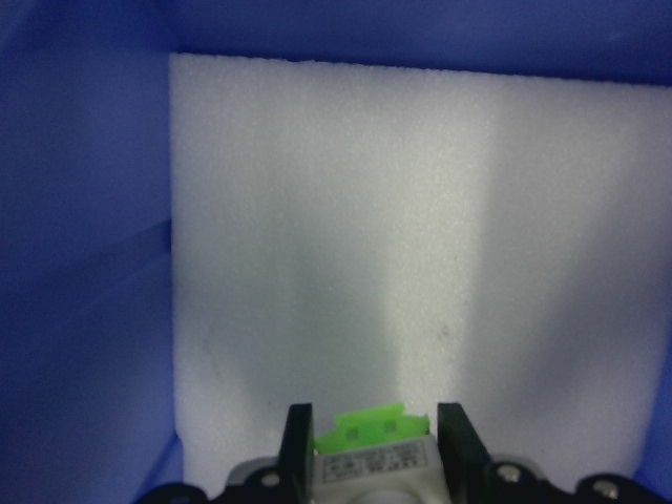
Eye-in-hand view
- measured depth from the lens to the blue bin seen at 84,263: 12.9 cm
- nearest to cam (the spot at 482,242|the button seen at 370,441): The button seen at 370,441
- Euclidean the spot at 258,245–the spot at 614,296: 13.7 cm
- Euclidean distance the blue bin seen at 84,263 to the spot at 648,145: 18.8 cm
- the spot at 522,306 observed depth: 18.6 cm
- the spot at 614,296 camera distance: 18.5 cm
